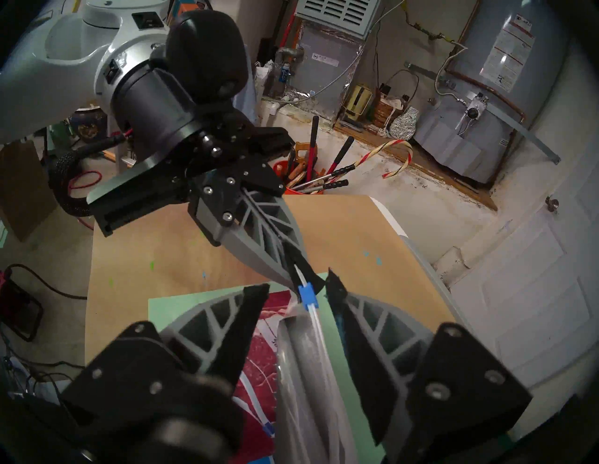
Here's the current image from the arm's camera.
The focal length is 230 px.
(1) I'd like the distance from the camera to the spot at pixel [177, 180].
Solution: Approximately 13.7 centimetres
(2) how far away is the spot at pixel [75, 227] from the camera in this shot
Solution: Approximately 106.3 centimetres
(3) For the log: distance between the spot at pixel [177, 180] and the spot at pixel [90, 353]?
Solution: Approximately 18.5 centimetres
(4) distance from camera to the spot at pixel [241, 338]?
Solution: Approximately 8.4 centimetres
